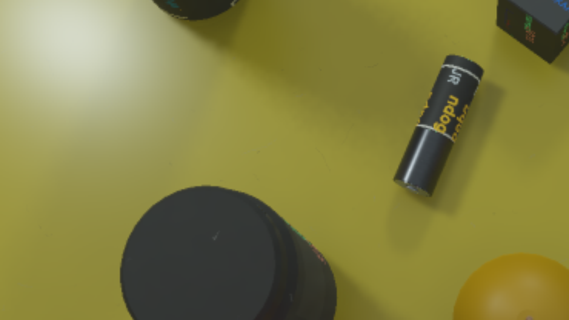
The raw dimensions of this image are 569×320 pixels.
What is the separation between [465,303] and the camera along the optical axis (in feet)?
1.25

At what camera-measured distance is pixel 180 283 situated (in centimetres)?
32.7

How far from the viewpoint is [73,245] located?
18.72 inches

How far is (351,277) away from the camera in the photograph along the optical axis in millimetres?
441

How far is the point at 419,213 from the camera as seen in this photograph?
17.39 inches

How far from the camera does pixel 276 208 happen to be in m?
0.46

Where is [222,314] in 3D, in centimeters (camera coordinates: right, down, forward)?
(-2.2, 5.5, 32.1)

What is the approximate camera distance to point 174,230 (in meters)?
0.33

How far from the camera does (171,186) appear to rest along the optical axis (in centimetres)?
47.2
